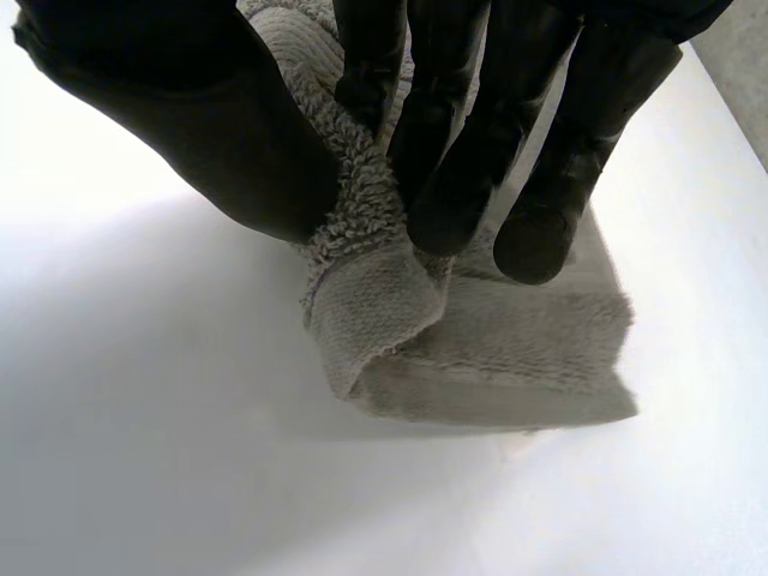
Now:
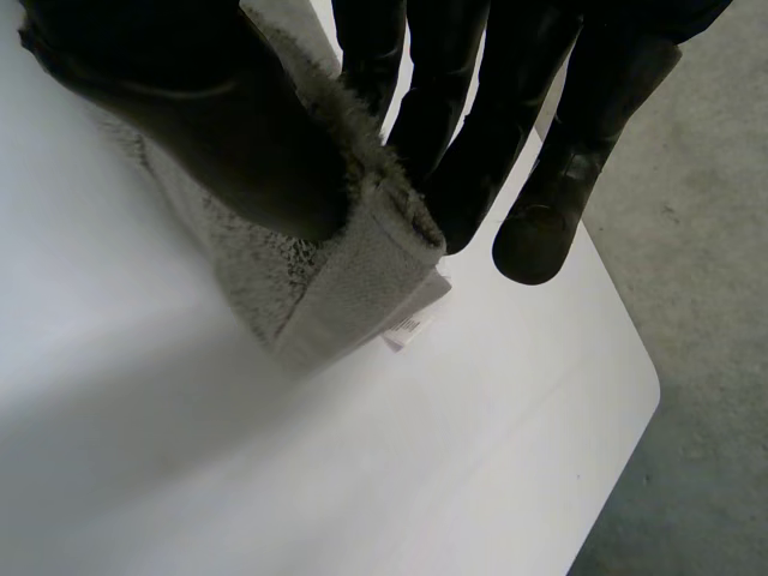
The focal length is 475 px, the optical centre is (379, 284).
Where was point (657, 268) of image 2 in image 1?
out of view
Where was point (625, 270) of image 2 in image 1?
out of view
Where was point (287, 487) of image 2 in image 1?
out of view
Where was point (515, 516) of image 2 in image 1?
out of view
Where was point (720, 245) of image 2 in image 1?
out of view
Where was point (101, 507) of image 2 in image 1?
out of view
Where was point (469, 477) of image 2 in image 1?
out of view
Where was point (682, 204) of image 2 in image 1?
out of view
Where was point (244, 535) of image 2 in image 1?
out of view
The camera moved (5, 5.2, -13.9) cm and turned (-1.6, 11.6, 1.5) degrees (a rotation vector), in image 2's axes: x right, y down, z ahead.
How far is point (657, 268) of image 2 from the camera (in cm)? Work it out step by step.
In image 1: out of view, so can't triangulate
Estimated depth ≈ 66.2 cm
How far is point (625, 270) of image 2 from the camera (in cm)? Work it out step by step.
In image 1: out of view, so can't triangulate
Estimated depth ≈ 69.2 cm
